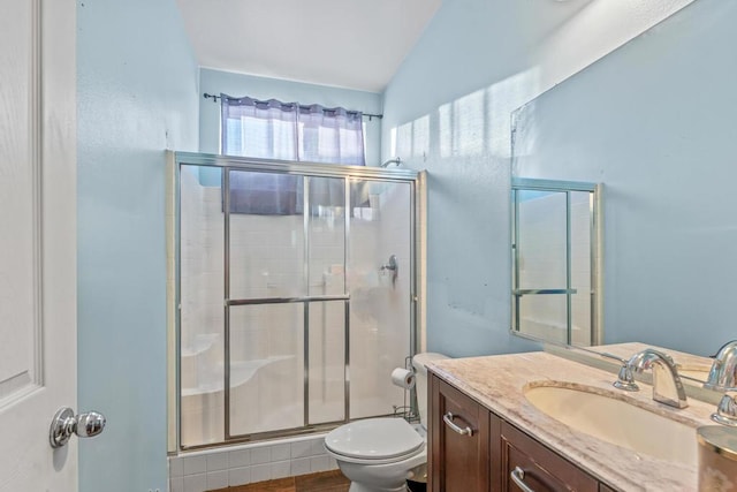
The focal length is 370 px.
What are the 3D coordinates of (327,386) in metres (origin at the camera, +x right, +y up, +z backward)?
(-0.26, -0.90, -2.38)

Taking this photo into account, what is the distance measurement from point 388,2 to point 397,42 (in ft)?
1.19

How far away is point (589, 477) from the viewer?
2.00 ft

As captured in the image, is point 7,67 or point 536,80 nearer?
point 7,67

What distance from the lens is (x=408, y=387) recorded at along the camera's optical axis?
198cm

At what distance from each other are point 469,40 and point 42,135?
1.85 metres

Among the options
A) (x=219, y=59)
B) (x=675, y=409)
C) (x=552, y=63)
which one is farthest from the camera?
(x=219, y=59)

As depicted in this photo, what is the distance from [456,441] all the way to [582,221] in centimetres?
80

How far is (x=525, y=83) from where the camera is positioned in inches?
58.2

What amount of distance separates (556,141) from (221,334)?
1956 millimetres

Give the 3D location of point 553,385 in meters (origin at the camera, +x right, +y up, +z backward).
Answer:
(0.50, -0.38, -1.01)

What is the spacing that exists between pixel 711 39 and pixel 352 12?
1848 mm

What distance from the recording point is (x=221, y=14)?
7.34 feet

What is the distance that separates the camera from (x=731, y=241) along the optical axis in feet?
2.73

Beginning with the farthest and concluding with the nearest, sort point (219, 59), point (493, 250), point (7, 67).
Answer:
point (219, 59), point (493, 250), point (7, 67)

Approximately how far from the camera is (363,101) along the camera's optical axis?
129 inches

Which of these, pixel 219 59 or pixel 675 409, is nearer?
pixel 675 409

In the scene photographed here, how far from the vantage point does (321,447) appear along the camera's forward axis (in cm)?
217

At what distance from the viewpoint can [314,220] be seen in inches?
93.4

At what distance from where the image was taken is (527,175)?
1459 mm

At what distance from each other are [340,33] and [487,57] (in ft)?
3.73

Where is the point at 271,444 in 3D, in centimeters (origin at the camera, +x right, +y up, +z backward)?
(-55, -112, -210)

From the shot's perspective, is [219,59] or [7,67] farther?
[219,59]
